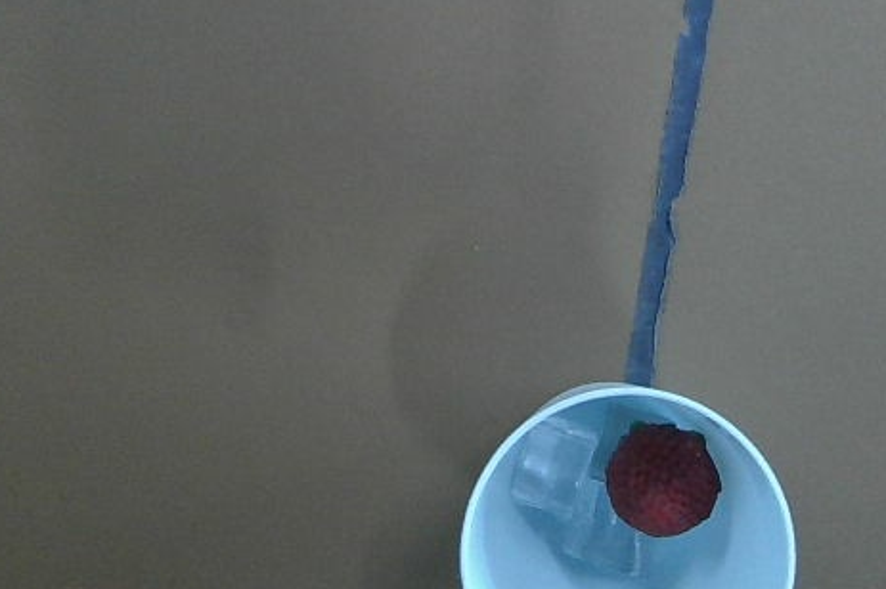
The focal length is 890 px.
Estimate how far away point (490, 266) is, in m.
0.29
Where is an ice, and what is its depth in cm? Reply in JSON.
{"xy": [563, 456], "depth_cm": 27.9}
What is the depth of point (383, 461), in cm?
28.6
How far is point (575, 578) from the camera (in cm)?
26.7
